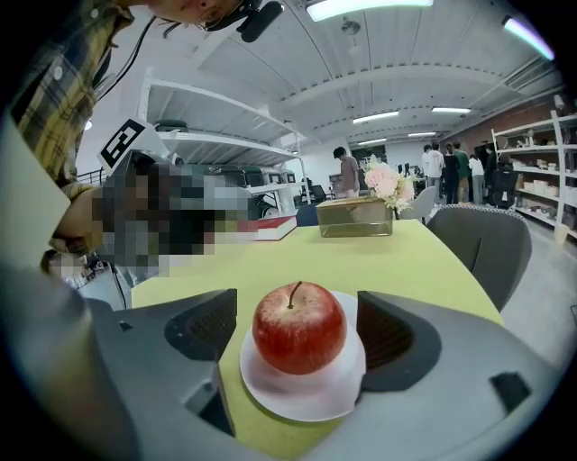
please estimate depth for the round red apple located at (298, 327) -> 0.078 metres
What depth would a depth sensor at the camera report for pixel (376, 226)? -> 0.334 metres
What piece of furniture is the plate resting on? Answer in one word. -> Table
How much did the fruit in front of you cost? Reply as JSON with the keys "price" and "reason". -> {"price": null, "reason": "The photo doesn't show what the fruit cost."}
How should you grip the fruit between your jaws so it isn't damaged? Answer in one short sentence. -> Close the jaws slowly around its sides and use only light force to avoid bruising it.
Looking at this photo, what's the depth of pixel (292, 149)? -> 5.301 metres
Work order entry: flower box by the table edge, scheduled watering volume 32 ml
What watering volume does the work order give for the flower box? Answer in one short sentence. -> The work order gives a watering volume of 32 ml.
